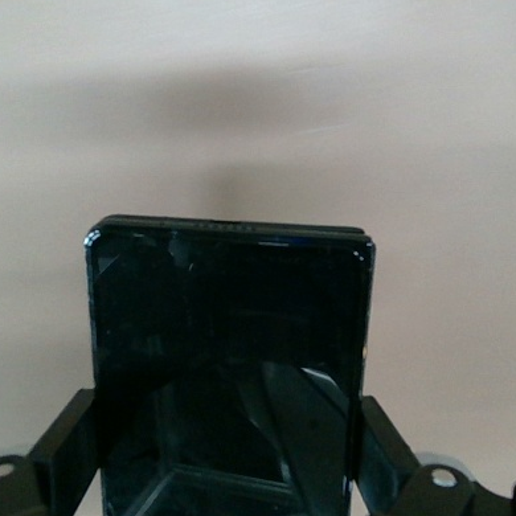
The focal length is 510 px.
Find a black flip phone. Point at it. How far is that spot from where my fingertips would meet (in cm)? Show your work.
Where the fingertips would meet: at (228, 410), depth: about 16.4 cm
Black flip phone: at (228, 323), depth: about 12.7 cm
Ahead = object depth - fingertip depth = 12.7 - 16.4 = -3.7 cm
Right of the fingertips: about 0.2 cm
Down from the fingertips: about -3.6 cm
Total distance = sqrt(ahead^2 + right^2 + down^2) = sqrt((-3.7)^2 + 0.2^2 + (-3.6)^2) = 5.2 cm
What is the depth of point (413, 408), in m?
0.306
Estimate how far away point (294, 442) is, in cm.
13.2
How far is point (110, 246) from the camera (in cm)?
12.6
